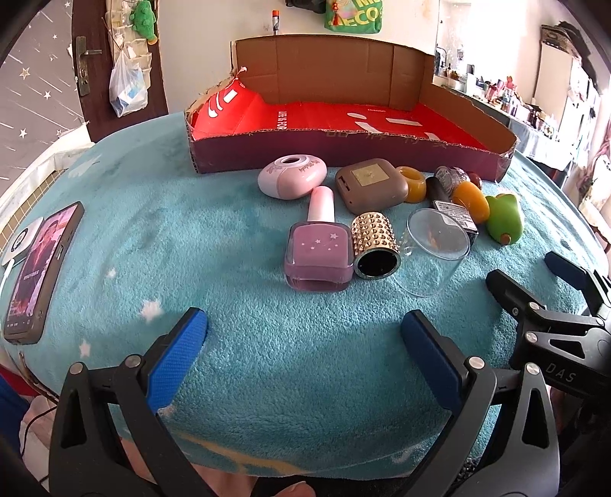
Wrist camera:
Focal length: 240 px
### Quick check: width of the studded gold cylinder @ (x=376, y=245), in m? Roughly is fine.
For the studded gold cylinder @ (x=376, y=245), the width is 0.02 meters.

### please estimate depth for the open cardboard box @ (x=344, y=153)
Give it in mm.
The camera sees the open cardboard box @ (x=344, y=153) at a depth of 196 millimeters.

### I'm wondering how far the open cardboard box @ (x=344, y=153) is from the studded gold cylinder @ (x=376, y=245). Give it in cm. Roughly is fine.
Between the studded gold cylinder @ (x=376, y=245) and the open cardboard box @ (x=344, y=153), the distance is 11 centimeters.

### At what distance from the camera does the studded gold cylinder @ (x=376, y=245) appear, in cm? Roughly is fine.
From where the picture was taken, the studded gold cylinder @ (x=376, y=245) is about 12 centimeters away.

